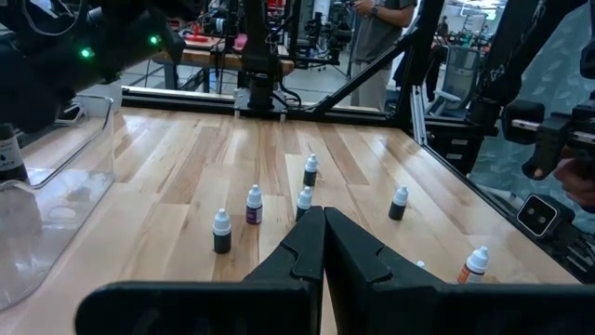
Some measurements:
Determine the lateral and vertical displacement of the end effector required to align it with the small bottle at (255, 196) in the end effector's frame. left 6.3 centimetres, down 9.3 centimetres
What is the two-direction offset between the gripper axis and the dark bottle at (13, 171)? left 35.9 centimetres, down 6.9 centimetres
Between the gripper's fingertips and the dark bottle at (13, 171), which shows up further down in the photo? the gripper's fingertips
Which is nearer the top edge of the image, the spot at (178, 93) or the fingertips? the spot at (178, 93)
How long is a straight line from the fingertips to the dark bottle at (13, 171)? 43.9 centimetres
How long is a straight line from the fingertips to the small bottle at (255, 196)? 25.0 centimetres
